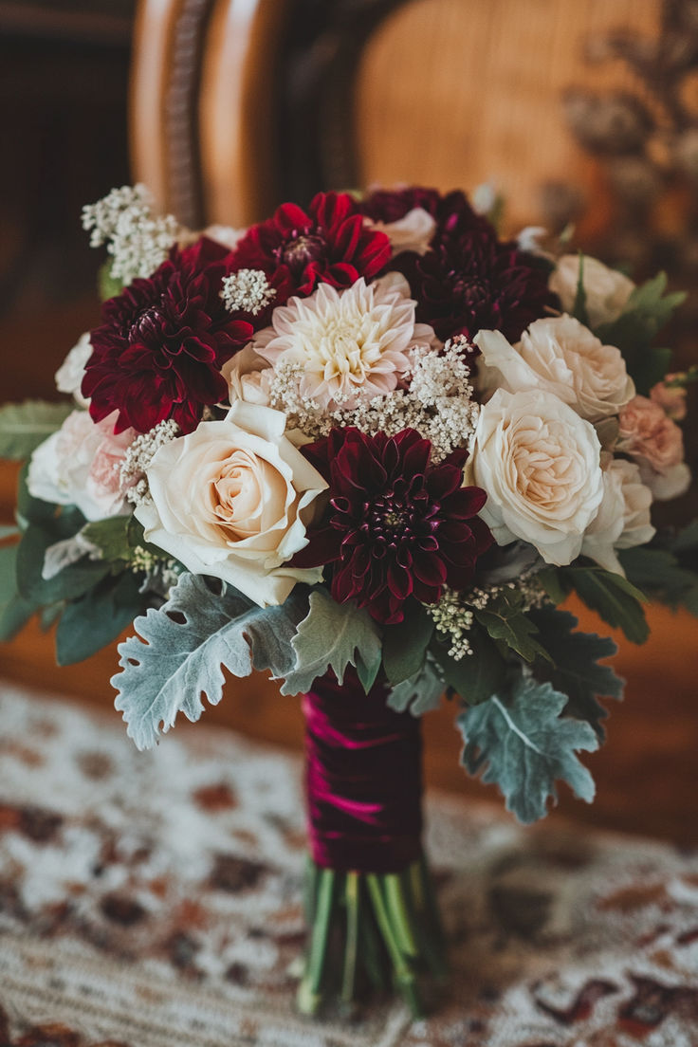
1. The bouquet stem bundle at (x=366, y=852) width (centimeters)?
around 5.7 centimeters
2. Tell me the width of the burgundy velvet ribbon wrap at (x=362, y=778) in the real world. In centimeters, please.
around 5.7 centimeters
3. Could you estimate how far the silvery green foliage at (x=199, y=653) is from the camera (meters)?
around 0.601 meters
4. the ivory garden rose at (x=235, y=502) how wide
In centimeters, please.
around 7.8 centimeters
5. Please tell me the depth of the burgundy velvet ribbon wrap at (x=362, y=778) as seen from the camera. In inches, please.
around 28.5 inches
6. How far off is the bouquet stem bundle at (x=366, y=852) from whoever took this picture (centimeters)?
around 73.5 centimeters
